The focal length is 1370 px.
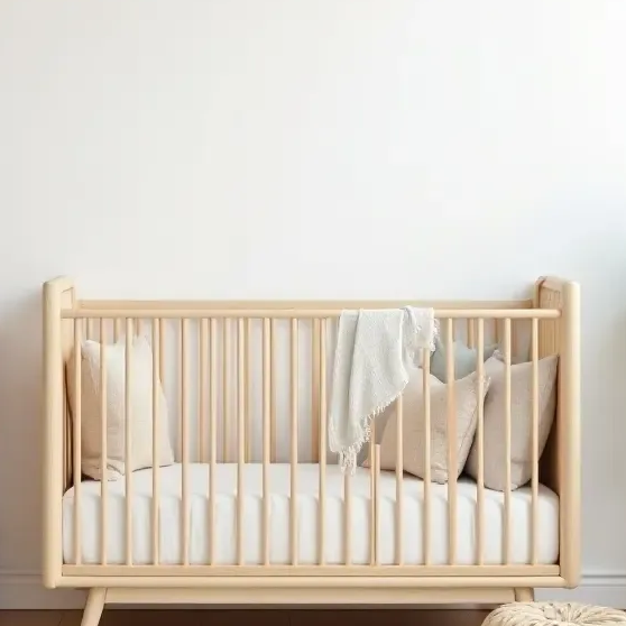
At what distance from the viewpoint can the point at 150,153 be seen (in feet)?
11.5

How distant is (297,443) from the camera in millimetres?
3249

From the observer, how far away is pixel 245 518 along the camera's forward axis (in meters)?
3.06

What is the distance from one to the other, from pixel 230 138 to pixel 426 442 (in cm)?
100

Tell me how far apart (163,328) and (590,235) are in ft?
3.72

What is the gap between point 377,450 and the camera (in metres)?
2.98

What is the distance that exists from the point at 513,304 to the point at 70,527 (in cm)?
126

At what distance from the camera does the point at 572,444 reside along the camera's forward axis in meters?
3.09

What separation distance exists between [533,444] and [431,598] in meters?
0.42

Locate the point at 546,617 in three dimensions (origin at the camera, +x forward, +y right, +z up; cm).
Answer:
(269, 46, -59)

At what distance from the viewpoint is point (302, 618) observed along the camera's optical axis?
348cm

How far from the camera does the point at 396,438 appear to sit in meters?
3.27

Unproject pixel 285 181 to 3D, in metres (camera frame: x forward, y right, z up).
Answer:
(3.52, -0.07, 0.34)

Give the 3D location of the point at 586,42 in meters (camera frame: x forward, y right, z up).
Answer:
(3.55, 0.71, 0.71)

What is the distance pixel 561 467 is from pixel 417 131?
97cm

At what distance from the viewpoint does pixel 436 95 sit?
353 centimetres

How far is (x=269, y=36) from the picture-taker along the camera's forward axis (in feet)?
11.5

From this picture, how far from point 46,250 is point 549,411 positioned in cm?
133
